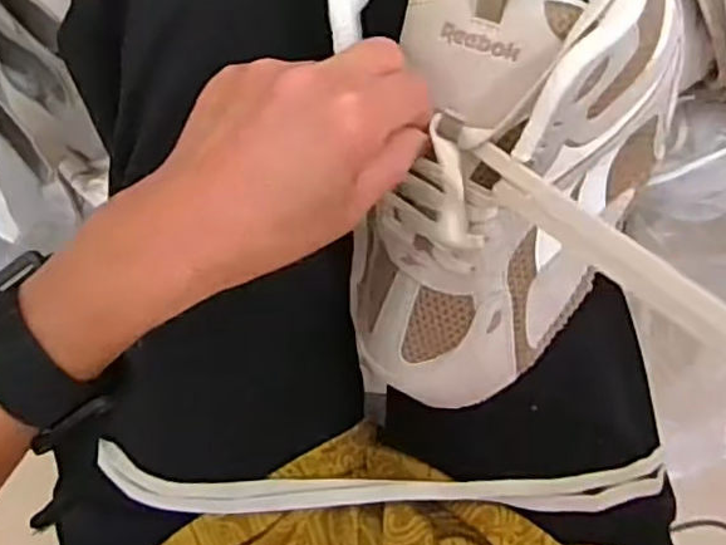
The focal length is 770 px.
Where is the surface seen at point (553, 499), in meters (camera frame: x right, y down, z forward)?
(0.095, 0.113, 0.385)

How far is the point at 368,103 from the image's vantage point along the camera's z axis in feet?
0.886

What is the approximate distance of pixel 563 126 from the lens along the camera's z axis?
11.23 inches

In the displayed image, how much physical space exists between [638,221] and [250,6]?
46.1 centimetres

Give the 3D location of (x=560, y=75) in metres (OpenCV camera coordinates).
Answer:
(0.068, -0.067, 0.267)

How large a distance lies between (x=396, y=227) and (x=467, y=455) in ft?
0.502

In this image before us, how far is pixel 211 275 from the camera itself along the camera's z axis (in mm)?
260

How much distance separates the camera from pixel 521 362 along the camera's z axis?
0.363 metres

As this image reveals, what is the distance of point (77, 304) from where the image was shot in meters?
0.247

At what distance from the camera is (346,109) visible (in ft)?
0.870

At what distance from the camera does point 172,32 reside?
0.320m

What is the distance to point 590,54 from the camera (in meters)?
0.264

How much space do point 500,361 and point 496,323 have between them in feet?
0.072

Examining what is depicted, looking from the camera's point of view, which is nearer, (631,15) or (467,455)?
(631,15)

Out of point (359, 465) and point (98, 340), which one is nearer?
point (98, 340)

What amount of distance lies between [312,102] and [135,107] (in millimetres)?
110

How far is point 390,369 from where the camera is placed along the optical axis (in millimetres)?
374

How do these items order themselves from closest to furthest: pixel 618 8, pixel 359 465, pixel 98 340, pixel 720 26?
pixel 98 340
pixel 618 8
pixel 359 465
pixel 720 26

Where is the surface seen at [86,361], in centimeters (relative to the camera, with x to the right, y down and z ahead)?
(-9.1, 2.9, 25.1)

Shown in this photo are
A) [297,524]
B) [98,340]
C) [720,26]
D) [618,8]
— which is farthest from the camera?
[720,26]

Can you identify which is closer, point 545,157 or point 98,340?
point 98,340

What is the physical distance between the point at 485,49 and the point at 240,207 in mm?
120

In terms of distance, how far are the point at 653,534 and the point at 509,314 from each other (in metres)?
0.188
